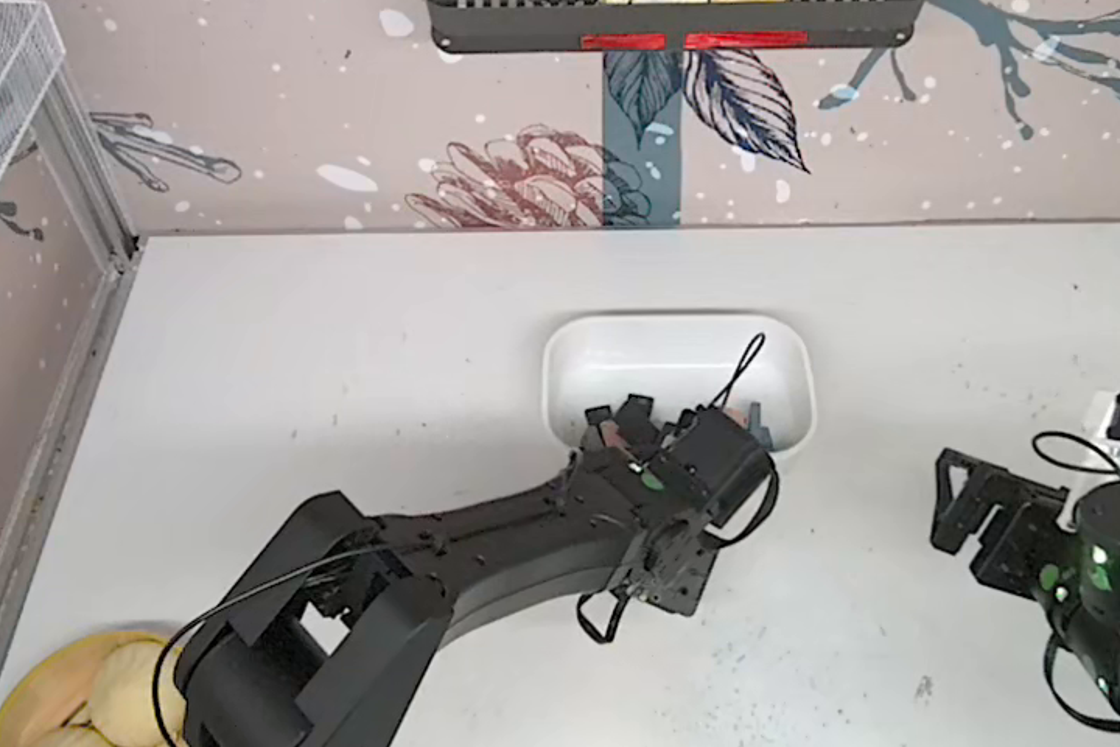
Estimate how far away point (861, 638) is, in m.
0.94
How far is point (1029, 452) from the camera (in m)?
0.61
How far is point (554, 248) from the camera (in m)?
1.27
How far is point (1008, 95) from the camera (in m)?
1.18
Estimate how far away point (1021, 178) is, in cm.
124.0
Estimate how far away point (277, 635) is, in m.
0.53
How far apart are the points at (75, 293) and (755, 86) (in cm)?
76.2
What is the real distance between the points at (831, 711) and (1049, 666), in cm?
24.4
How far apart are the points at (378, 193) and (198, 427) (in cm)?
33.1
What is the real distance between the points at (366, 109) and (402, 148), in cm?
5.9
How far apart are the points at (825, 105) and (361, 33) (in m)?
0.48
